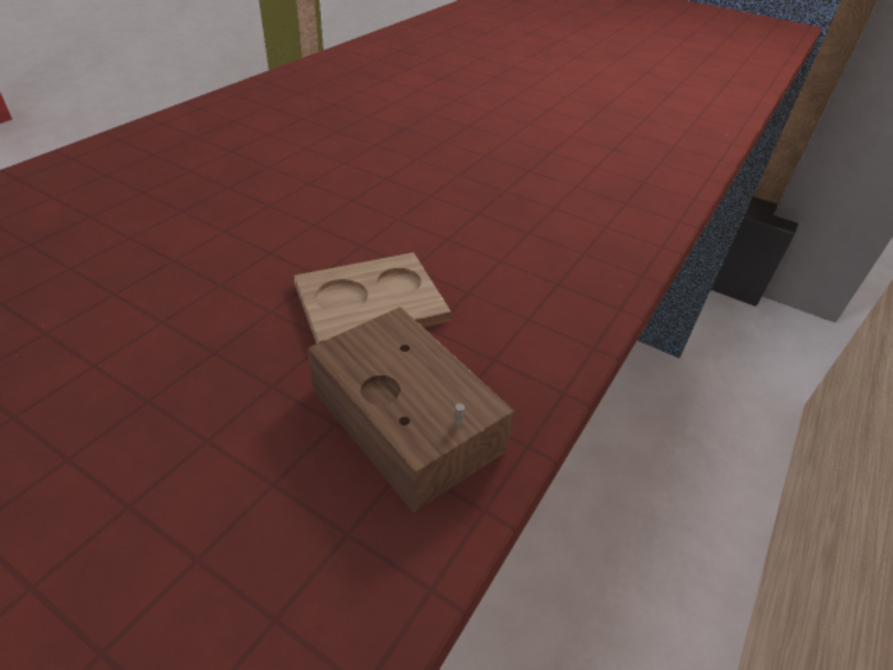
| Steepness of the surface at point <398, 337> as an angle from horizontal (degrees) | 0 |
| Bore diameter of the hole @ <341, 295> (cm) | 3.9 |
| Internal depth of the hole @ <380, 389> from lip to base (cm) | 0.5 |
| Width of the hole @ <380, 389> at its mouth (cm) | 2.2 |
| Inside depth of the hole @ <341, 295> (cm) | 0.5 |
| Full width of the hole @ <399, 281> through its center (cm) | 3.4 |
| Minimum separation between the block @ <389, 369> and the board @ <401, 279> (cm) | 1.4 |
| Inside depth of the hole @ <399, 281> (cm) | 0.5 |
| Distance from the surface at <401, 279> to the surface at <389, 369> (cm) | 13.2 |
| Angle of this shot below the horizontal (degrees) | 43 |
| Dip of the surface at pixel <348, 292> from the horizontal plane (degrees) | 1 |
